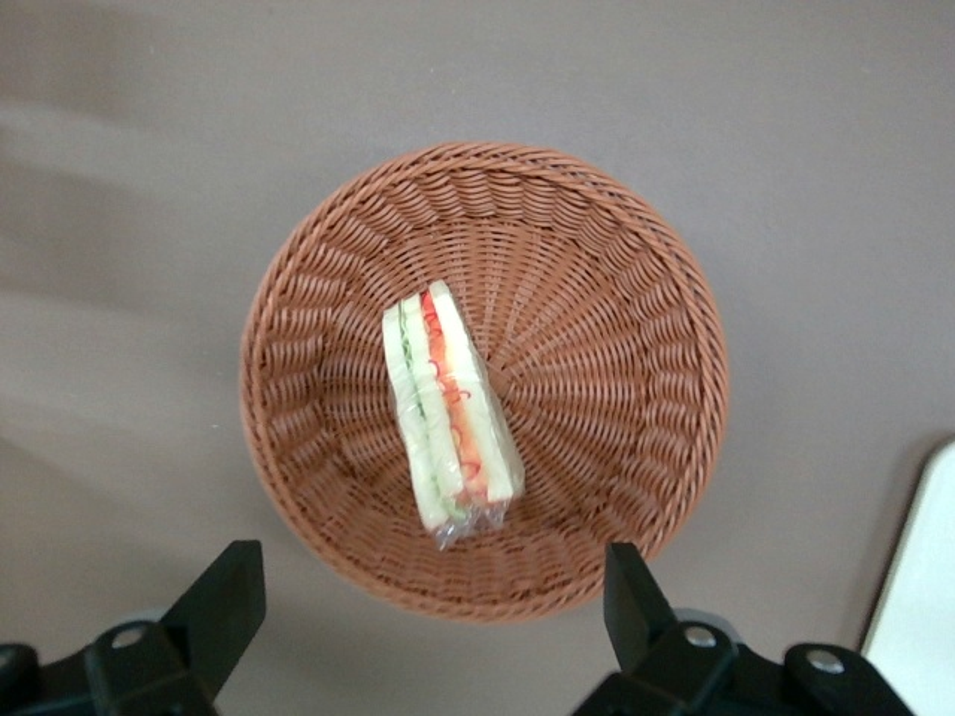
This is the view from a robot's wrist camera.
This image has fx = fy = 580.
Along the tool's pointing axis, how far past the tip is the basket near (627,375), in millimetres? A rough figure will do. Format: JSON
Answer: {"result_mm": 224}
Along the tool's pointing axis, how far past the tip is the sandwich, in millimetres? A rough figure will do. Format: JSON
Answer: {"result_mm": 140}
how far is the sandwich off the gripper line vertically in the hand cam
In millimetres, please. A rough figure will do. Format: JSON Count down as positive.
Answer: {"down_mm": -4}
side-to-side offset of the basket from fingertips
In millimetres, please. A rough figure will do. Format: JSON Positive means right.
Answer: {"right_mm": 110}
